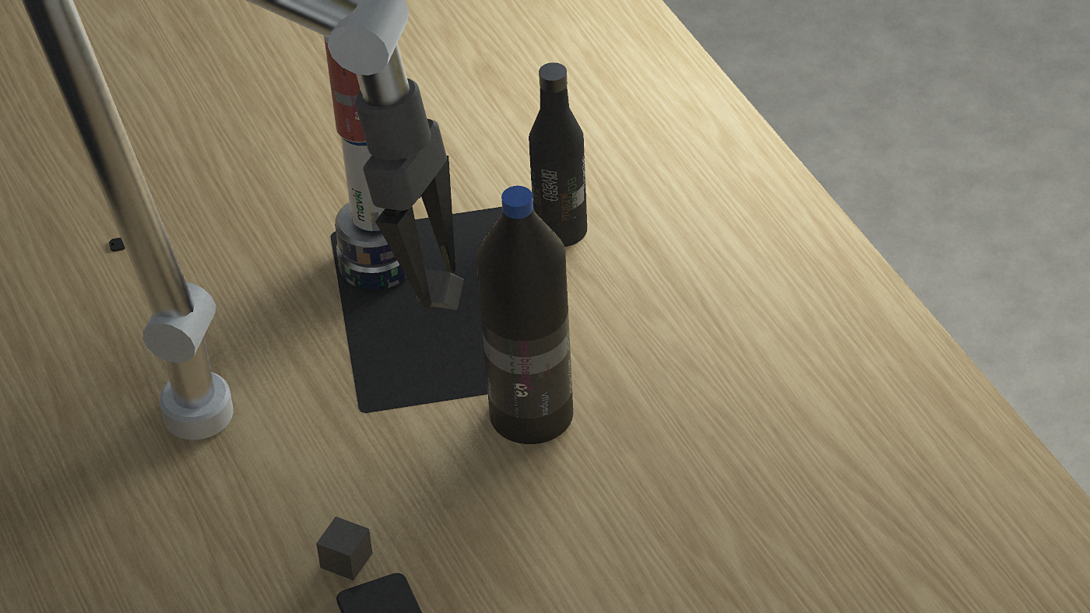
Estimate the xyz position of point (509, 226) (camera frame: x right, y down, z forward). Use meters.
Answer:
(-0.034, -0.077, 2.484)

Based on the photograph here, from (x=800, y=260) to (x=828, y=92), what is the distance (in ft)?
5.523

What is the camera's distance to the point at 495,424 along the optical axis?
2.674 meters

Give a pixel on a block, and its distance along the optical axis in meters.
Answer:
[444, 288], 2.456 meters

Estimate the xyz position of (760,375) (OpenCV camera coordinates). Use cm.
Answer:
(22.8, 7.3, 272.1)

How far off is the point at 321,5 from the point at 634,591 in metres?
0.670

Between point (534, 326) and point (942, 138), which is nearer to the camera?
point (534, 326)

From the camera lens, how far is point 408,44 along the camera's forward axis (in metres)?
3.132

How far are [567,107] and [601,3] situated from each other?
44.8 centimetres

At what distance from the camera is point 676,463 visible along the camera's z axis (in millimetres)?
2640

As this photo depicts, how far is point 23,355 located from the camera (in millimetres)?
2788

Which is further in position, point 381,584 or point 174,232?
point 174,232

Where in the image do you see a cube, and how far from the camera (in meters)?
[344, 548], 2.529 meters

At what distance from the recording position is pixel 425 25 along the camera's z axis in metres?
3.157

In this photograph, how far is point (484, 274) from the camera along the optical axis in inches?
99.00

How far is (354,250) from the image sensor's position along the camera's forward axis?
2798mm

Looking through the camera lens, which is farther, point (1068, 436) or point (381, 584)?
point (1068, 436)

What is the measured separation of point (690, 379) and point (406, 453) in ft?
1.029

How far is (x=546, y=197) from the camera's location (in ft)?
9.253
